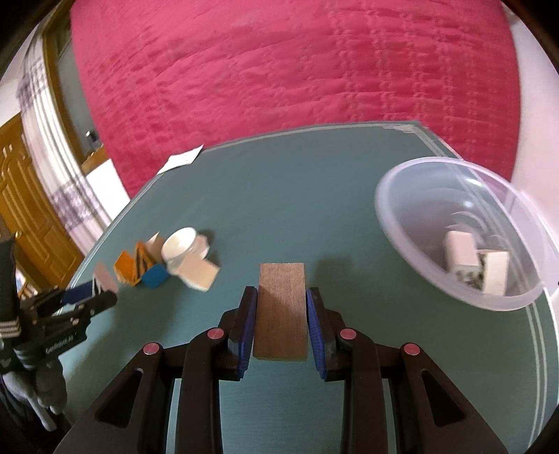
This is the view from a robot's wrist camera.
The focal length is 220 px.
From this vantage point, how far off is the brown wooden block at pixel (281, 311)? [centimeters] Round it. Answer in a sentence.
The brown wooden block at pixel (281, 311) is at a depth of 11 cm.
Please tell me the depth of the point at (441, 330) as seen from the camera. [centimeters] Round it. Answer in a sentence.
In camera coordinates, the point at (441, 330) has a depth of 12 cm.
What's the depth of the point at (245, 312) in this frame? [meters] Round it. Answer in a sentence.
In camera coordinates, the point at (245, 312) has a depth of 0.09 m.
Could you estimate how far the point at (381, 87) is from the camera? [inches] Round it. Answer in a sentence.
Relative to the camera, the point at (381, 87) sits at a depth of 17 in.
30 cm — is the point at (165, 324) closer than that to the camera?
yep
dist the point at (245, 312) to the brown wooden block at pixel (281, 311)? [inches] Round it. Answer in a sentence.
The distance of the point at (245, 312) from the brown wooden block at pixel (281, 311) is about 1 in.
